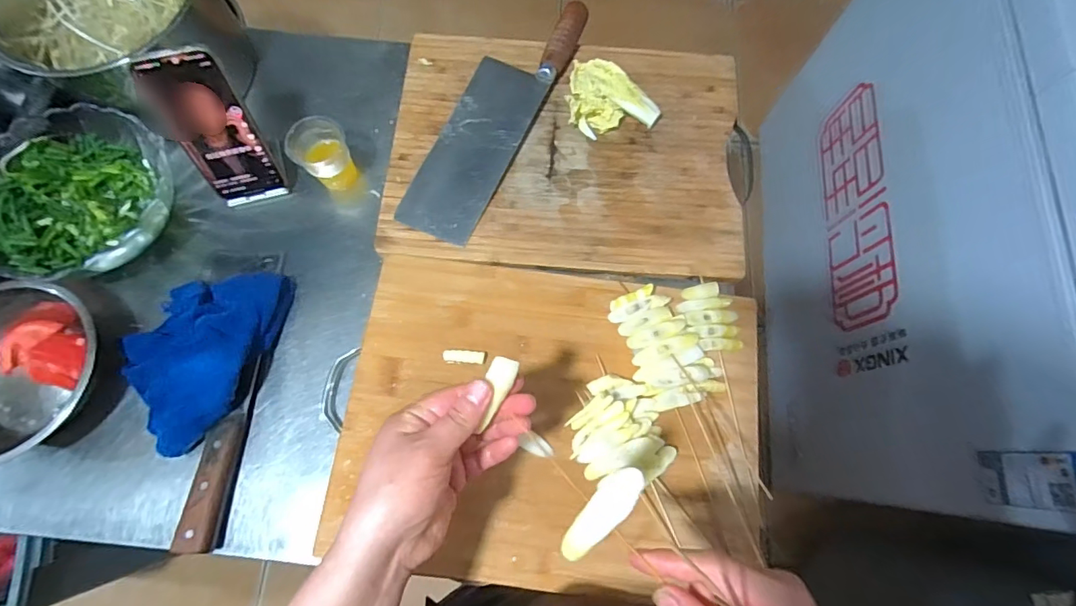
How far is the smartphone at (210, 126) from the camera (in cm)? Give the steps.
Opposite edges: (157, 52), (256, 201)
Actual size parallel to the image plane ≈ 18.2 cm
Size in pixels = sqrt((256 - 157)^2 + (201 - 52)^2) = 179 px
Focal length ≈ 480 px
Distance from the camera = focal length * actual size / size in pixels = 480 * 18.2 / 179 = 48.8 cm
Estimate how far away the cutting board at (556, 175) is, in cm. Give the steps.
Opposite edges: (385, 180), (742, 207)
Actual size parallel to the image plane ≈ 40.8 cm
Size in pixels = sqrt((742 - 385)^2 + (207 - 180)^2) = 358 px
Distance from the camera = focal length * actual size / size in pixels = 480 * 40.8 / 358 = 54.7 cm
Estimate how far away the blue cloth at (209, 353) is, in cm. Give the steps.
Opposite edges: (147, 428), (294, 282)
Actual size parallel to the image plane ≈ 20.1 cm
Size in pixels = sqrt((294 - 147)^2 + (428 - 282)^2) = 207 px
Distance from the camera = focal length * actual size / size in pixels = 480 * 20.1 / 207 = 46.6 cm
